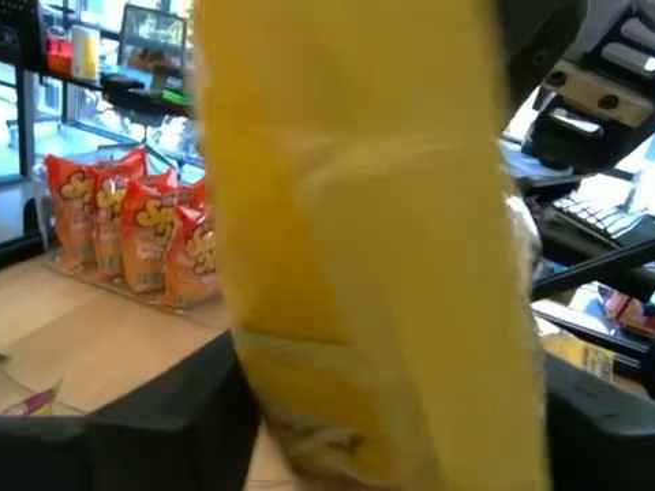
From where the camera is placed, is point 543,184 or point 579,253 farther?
point 543,184

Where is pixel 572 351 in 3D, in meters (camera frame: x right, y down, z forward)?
(0.285, 0.123, 0.514)

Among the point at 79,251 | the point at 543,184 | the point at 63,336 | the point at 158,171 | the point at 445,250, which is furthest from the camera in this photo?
the point at 543,184

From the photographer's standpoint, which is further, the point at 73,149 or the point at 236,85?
the point at 73,149

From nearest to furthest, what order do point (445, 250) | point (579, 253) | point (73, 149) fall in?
point (445, 250)
point (579, 253)
point (73, 149)

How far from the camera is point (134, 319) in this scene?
0.43m

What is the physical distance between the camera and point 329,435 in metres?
0.07

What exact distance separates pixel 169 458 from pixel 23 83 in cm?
318.0

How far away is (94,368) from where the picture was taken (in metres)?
0.36

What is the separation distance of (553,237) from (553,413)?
0.93 meters

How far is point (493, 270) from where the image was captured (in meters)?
0.05

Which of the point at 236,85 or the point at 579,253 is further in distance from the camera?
the point at 579,253

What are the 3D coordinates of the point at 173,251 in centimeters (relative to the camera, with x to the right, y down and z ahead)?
(-15.1, 0.6, 43.1)

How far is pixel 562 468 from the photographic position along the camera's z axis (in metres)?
0.07

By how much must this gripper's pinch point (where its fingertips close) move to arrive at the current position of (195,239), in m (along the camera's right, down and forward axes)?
(-0.136, -0.026, 0.318)

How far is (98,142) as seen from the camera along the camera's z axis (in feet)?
11.85

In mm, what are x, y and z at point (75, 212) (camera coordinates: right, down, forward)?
(-269, -36, 464)

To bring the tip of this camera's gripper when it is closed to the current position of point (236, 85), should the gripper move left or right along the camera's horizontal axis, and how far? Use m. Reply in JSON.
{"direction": "left", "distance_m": 0.020}

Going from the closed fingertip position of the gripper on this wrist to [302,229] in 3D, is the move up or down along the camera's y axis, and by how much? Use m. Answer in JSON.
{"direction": "up", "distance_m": 0.022}

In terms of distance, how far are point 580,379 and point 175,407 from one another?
0.204 ft

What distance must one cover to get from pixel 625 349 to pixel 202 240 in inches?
22.35

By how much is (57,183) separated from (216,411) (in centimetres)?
48.7

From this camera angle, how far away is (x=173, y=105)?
1.93 meters

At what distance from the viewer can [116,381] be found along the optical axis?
1.158ft

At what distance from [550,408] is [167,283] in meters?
0.43

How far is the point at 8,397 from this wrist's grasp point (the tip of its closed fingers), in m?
0.33

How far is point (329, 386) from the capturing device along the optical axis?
6.5cm
